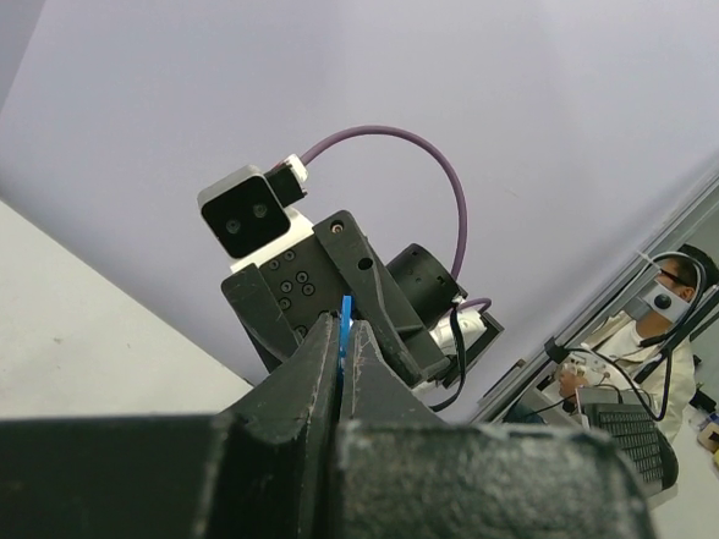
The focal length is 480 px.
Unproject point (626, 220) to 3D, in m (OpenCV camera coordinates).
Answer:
(0.413, -0.076, 0.736)

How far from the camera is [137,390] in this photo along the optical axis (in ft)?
2.331

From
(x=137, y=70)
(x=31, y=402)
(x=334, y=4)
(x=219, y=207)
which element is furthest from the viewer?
(x=137, y=70)

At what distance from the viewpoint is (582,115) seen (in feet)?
2.328

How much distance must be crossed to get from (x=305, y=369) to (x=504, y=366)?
0.797 meters

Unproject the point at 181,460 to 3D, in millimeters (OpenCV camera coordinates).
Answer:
(-12, 13, 32)

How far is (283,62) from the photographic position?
30.08 inches

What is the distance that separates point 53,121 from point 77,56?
127 mm

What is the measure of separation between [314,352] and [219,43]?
2.609ft

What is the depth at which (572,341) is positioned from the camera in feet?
2.517

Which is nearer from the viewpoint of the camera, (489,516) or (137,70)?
(489,516)

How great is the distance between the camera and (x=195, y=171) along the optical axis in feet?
2.751

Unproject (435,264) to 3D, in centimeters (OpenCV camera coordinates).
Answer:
(5.4, -0.3, 33.9)

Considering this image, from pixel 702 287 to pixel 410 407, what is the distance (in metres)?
0.724

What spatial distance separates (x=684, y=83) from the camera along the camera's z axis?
2.211 feet

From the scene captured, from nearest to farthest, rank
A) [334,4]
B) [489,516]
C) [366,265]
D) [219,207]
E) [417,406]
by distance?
[489,516]
[417,406]
[366,265]
[219,207]
[334,4]

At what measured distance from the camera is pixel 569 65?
2.282ft

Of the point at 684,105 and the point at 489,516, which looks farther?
the point at 684,105

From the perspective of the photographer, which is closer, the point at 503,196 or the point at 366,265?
the point at 366,265

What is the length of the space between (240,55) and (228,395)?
561 millimetres

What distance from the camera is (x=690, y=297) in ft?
2.319

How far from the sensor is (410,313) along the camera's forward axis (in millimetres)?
248

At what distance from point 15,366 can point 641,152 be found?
922 millimetres
